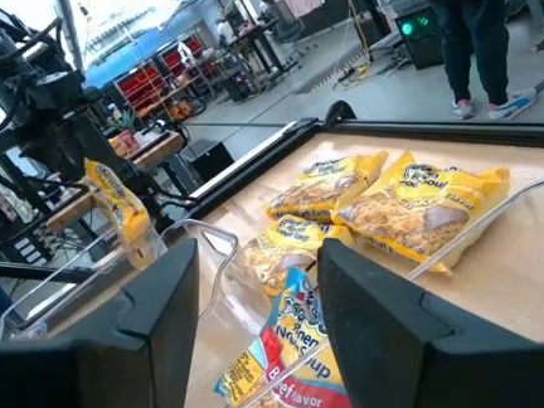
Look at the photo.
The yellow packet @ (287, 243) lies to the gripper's right.
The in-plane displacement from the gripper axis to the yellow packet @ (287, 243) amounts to 53 mm to the right and 146 mm down.
